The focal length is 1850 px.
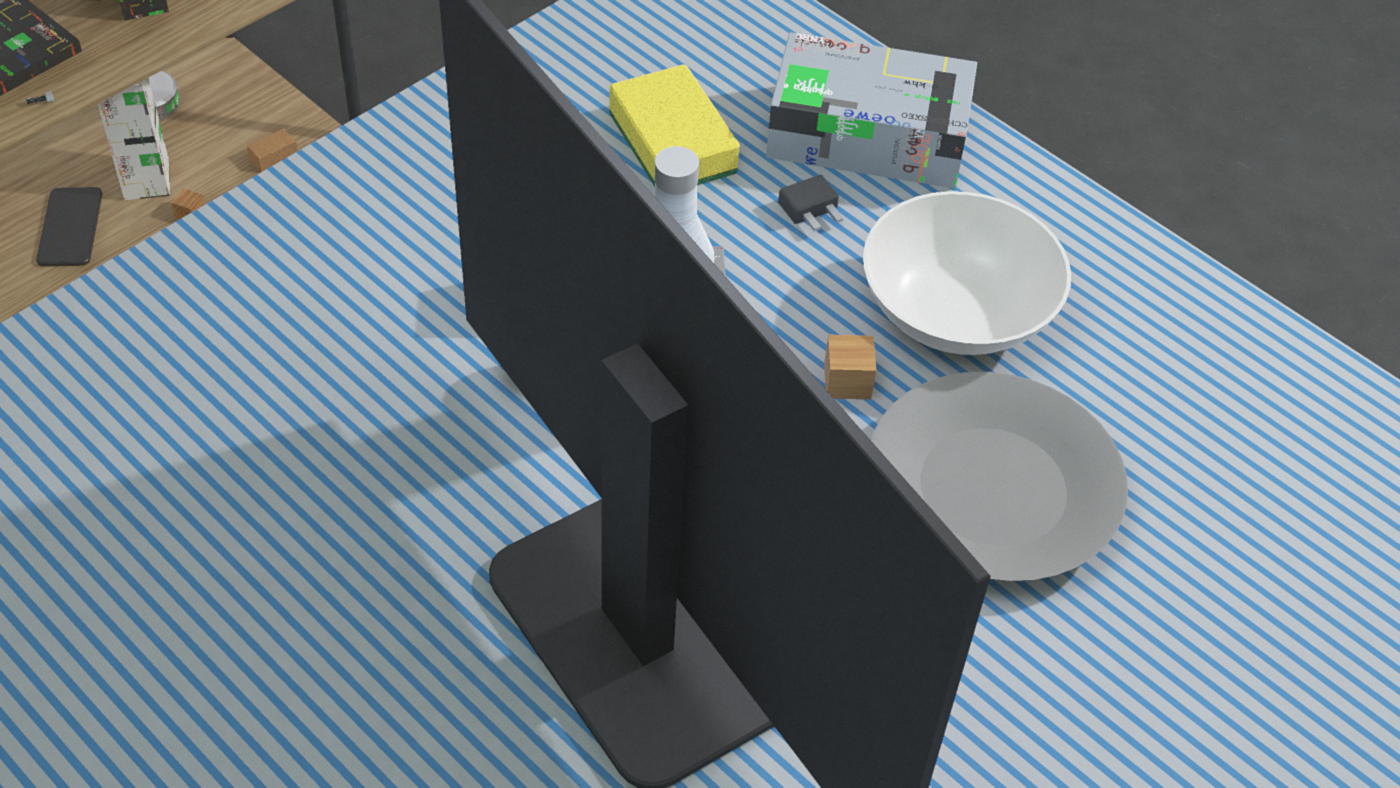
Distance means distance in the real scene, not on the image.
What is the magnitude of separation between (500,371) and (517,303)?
18.9 centimetres

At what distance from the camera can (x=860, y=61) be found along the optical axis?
5.253 feet

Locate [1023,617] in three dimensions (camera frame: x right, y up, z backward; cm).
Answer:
(23.1, -15.9, -132.1)

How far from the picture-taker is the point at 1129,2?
9.855 feet

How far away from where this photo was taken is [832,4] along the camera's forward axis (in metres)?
2.97

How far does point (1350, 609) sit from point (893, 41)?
5.712 feet

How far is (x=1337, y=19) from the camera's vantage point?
3.00 meters

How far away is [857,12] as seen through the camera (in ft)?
9.71

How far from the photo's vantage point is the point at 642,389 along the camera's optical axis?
1077 millimetres

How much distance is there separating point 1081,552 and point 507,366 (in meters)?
0.44

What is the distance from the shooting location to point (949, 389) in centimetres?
142.8

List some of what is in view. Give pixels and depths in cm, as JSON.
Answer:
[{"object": "plate", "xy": [1009, 470], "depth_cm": 139.9}, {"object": "plug", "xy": [810, 201], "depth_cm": 155.1}]

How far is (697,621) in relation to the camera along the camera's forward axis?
1218mm

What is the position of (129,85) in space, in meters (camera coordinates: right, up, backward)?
(-0.720, 0.389, -2.338)

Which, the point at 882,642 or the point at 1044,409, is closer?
the point at 882,642

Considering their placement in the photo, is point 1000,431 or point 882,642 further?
point 1000,431

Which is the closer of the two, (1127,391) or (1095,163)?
(1127,391)

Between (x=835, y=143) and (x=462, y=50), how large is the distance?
1.651ft
